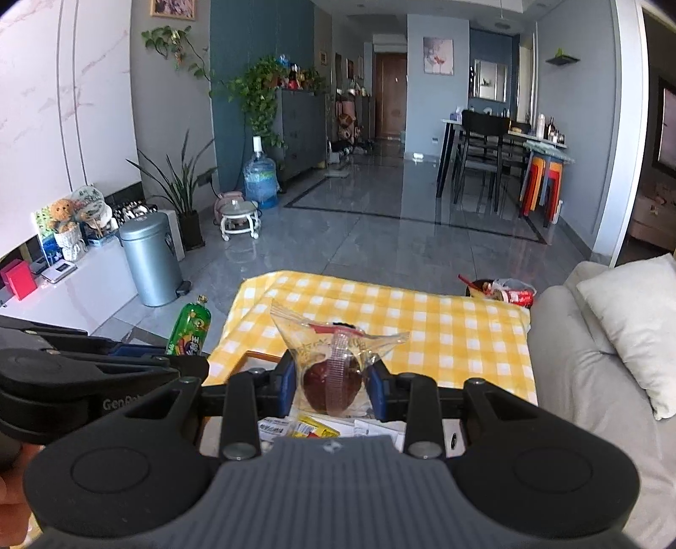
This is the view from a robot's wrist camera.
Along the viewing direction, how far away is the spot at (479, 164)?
2.46 m
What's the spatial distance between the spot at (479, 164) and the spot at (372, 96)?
3.36 m
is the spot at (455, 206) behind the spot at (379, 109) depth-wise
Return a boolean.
false
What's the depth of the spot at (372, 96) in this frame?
4.87 m
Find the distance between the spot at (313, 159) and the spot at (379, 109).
2.66 m
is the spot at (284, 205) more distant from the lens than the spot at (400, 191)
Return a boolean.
false
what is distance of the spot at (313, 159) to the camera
3.27 m
